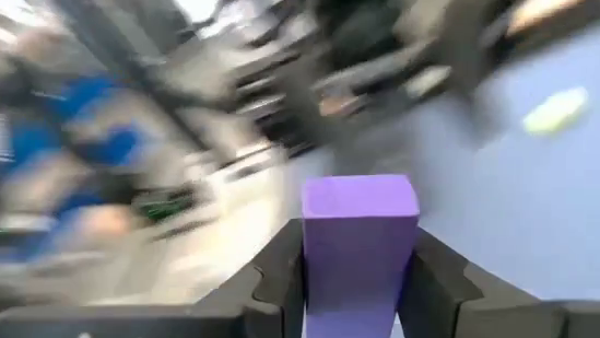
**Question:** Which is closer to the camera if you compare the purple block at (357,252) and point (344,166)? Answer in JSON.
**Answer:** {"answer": "purple block at (357,252)"}

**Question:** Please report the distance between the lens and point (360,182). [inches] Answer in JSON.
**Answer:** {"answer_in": 3.2}

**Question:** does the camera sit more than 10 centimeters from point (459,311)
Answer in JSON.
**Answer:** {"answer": false}

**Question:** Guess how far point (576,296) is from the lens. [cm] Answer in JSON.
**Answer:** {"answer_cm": 27.5}

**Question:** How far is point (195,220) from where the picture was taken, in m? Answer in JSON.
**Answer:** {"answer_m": 0.720}

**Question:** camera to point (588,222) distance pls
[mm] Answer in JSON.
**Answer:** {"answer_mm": 307}

